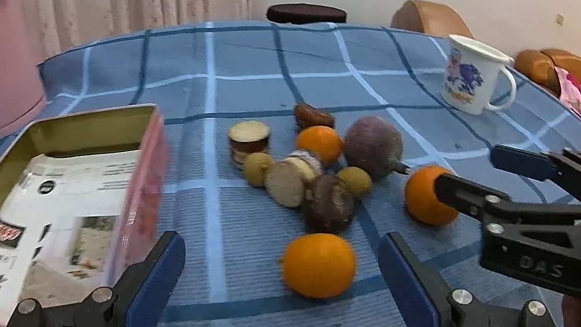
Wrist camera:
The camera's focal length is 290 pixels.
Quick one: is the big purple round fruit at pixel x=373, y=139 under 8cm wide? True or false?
true
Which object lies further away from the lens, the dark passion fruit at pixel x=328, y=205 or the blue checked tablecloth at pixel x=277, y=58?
the blue checked tablecloth
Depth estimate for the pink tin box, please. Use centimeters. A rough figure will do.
18cm
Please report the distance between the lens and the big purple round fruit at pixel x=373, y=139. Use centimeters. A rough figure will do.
21cm
